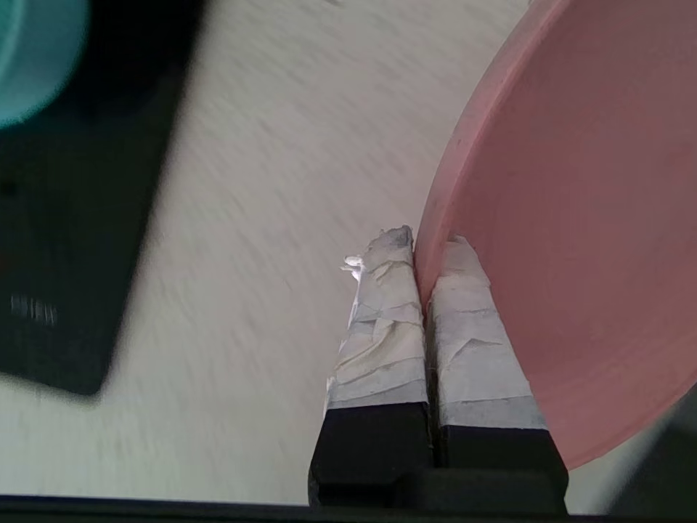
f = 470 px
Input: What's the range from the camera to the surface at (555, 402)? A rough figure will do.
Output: 186 millimetres.
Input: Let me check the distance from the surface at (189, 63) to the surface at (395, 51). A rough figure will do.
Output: 83 millimetres.
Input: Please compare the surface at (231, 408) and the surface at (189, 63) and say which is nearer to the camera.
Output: The surface at (189, 63).
